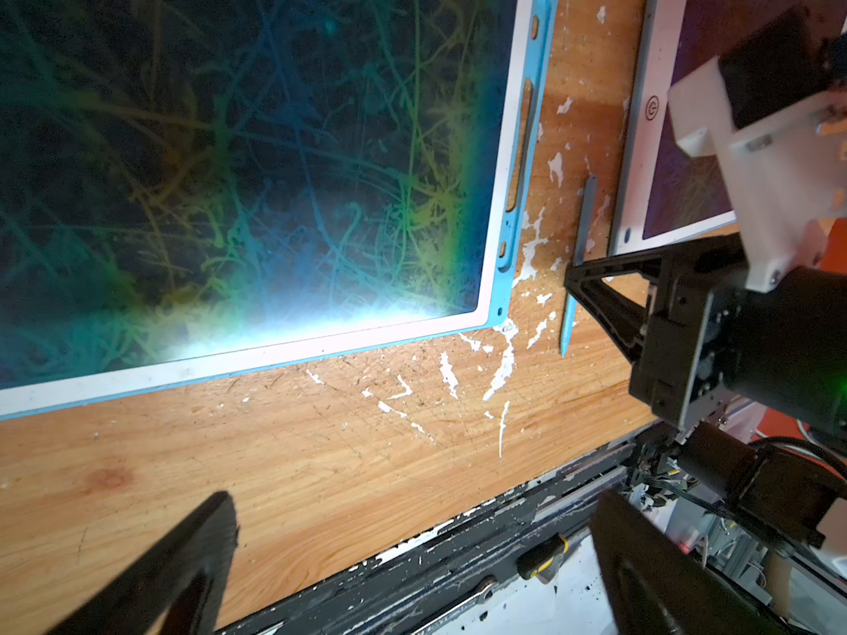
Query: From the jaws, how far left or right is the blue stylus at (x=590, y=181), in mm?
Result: 112 mm right
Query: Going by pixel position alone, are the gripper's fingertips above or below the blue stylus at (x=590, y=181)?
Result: below
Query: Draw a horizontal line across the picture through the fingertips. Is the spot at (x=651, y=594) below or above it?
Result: below
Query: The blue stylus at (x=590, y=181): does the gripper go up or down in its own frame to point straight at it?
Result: up
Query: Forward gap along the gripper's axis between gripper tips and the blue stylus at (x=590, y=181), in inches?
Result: ~6.7 in
